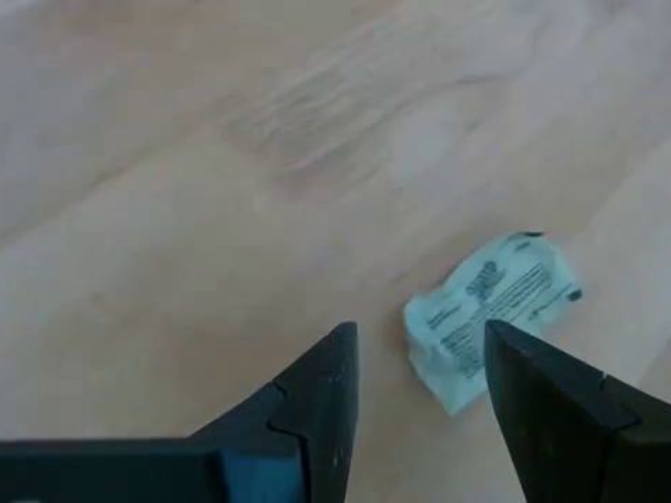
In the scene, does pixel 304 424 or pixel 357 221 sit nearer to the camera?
pixel 304 424

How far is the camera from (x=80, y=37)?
0.122 m

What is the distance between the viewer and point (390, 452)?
114mm

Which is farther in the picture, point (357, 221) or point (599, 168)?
point (599, 168)

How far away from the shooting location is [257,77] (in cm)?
12.9

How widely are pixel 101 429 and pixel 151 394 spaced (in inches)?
0.47

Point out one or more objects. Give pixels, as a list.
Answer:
- crumpled pale green sachet (494, 315)

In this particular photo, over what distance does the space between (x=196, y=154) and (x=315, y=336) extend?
0.185ft

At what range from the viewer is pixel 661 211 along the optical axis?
149mm

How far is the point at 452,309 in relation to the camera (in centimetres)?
12.4

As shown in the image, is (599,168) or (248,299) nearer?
(248,299)

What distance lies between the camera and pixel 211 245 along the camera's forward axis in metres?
0.117

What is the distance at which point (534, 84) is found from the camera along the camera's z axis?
0.149 metres

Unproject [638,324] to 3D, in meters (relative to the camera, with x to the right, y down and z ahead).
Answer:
(0.098, 0.024, 0.137)

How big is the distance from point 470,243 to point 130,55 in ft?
0.347

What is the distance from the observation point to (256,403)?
0.224ft

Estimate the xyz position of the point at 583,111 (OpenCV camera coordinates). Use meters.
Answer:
(0.087, -0.049, 0.151)

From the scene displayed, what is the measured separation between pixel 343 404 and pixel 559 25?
0.155 m
